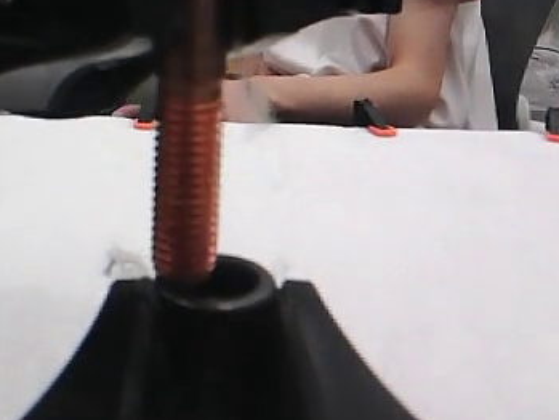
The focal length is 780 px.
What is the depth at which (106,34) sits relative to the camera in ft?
0.283

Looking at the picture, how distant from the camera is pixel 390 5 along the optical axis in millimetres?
186

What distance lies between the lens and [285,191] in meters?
0.533

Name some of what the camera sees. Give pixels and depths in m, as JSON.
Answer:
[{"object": "short black sleeve", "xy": [207, 391], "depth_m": 0.102}]

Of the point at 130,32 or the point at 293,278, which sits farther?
the point at 293,278

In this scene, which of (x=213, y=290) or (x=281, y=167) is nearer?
(x=213, y=290)

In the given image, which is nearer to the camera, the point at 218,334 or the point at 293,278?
the point at 218,334

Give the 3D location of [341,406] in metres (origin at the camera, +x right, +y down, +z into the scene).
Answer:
(0.006, 0.020, 0.086)

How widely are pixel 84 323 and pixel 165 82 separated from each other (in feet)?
1.016

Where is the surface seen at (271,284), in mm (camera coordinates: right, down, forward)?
(-1, 10, 108)

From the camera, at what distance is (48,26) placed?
100mm

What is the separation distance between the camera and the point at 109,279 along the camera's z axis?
0.418 meters

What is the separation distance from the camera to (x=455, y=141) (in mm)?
645

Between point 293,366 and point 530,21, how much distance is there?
114.0 centimetres

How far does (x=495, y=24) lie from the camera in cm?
114.8

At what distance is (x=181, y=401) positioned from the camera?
0.335ft

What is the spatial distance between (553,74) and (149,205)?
2036 mm

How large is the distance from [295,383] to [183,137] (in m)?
0.031
